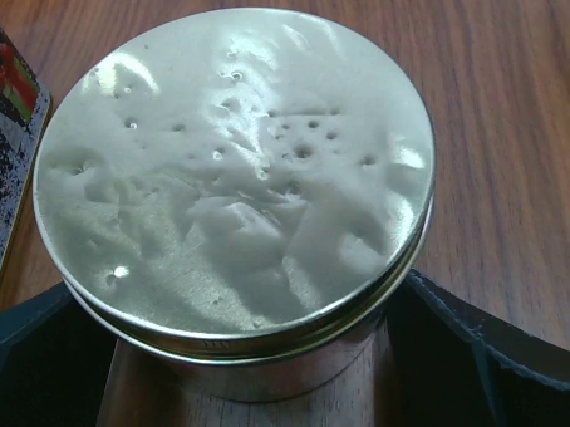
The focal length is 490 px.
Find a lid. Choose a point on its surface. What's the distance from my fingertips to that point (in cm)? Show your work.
Where the fingertips would meet: at (255, 273), depth ≈ 14.8 cm
Lid: at (234, 172), depth ≈ 9.6 cm
Forward = object depth - fingertip depth = 9.6 - 14.8 = -5.2 cm
Right of the fingertips ≈ -0.1 cm
Down from the fingertips ≈ -2.8 cm
Straight-line distance = √(forward² + right² + down²) = √((-5.2)² + (-0.1)² + (-2.8)²) = 5.9 cm
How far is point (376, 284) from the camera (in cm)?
8.5
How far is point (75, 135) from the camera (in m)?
0.103
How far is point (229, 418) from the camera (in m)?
0.139
